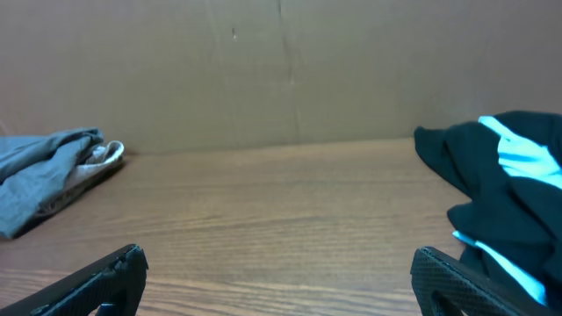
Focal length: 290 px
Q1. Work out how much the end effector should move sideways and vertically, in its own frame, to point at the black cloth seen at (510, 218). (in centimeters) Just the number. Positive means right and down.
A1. (25.2, 11.8)

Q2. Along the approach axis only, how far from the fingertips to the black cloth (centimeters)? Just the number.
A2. 18.2

